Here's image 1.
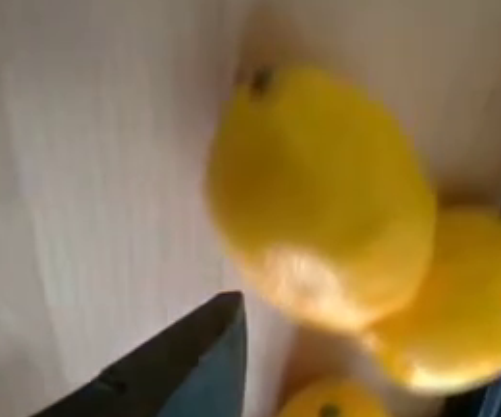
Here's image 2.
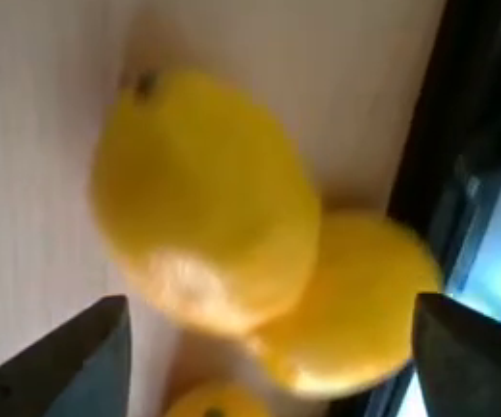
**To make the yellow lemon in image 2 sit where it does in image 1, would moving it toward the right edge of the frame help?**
yes

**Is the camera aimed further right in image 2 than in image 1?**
yes

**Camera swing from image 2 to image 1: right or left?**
left

